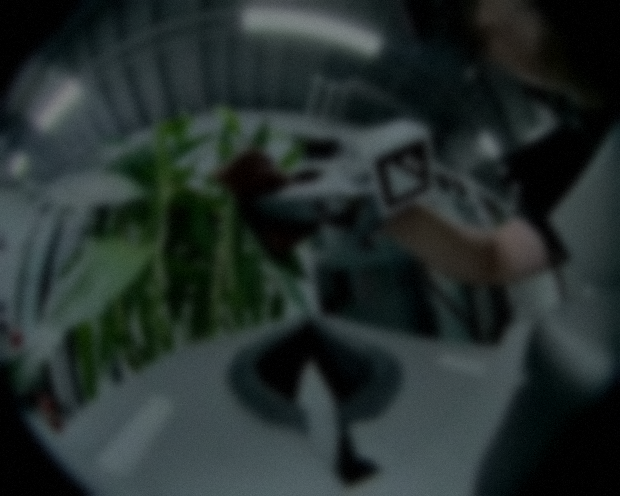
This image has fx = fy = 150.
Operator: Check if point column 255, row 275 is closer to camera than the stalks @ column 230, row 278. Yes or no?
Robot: no
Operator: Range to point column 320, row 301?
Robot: approximately 64.1 centimetres
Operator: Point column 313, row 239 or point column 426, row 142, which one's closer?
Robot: point column 426, row 142
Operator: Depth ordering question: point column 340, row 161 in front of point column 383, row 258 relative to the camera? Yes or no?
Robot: yes
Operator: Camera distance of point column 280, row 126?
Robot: approximately 120.0 centimetres
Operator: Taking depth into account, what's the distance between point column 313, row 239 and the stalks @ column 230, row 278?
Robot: approximately 56.6 centimetres
